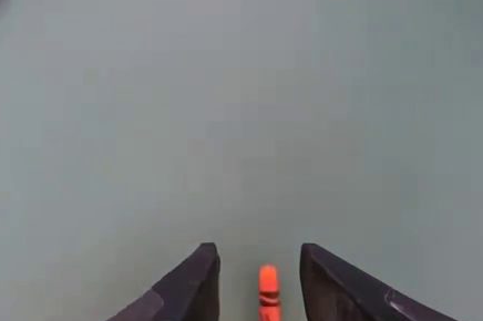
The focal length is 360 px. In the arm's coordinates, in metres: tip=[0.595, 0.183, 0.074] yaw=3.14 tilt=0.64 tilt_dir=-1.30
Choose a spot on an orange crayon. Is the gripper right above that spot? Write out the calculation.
Orange crayon: pixel (270, 310)
Going straight down, the gripper lands at: (270, 270)
Error right in the image ≈ 0.000 m
Error up in the image ≈ -0.015 m
Image right, in the arm's axes = (cos(yaw), sin(yaw)) = (cos(3.14), sin(3.14)) = (-1.000, 0.002)
Image up, in the arm's axes = (-sin(yaw), cos(yaw)) = (-0.002, -1.000)
Move = error right · image right + error up · image up = 0.000 · (-1.000, 0.002) + (-0.015) · (-0.002, -1.000) = (0.000, 0.015) m
Target = tip + move = (0.595, 0.183) + (0.000, 0.015) = (0.595, 0.198) m
Distance to move = √(0.000² + 0.015²) = 0.015 m
Lined up (within 0.02 m)? 0.015 < 0.02, so yes
